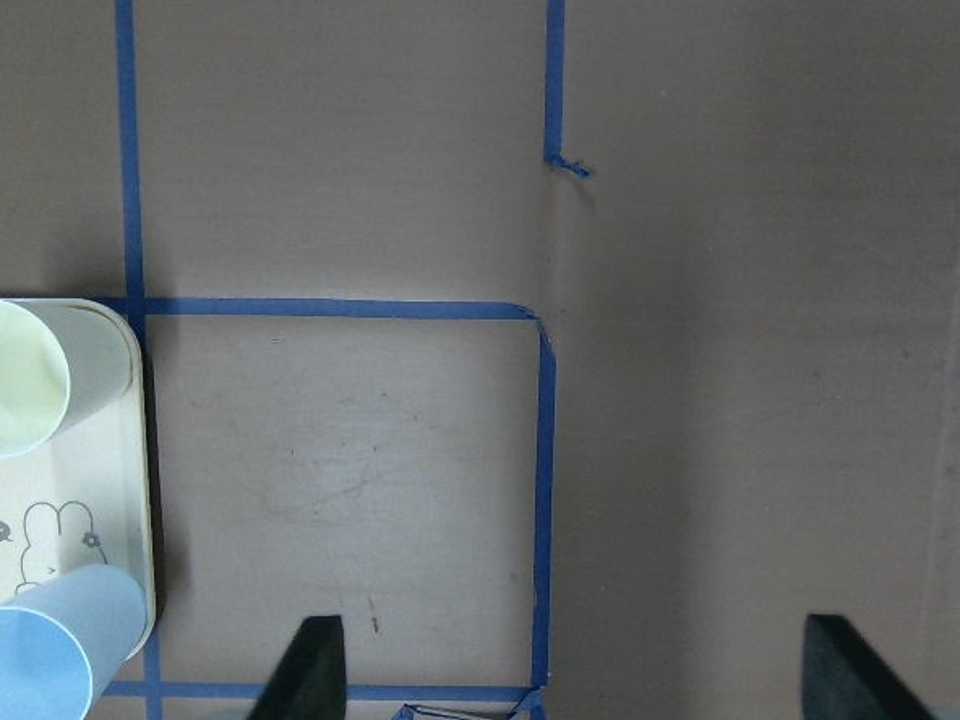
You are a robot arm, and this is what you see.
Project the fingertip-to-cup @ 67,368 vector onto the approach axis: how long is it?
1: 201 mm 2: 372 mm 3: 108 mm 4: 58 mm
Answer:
1
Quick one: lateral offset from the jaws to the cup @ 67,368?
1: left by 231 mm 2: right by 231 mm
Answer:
1
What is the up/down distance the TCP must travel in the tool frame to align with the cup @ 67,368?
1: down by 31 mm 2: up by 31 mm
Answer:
2
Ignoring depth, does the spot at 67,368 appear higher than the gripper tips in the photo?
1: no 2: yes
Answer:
2
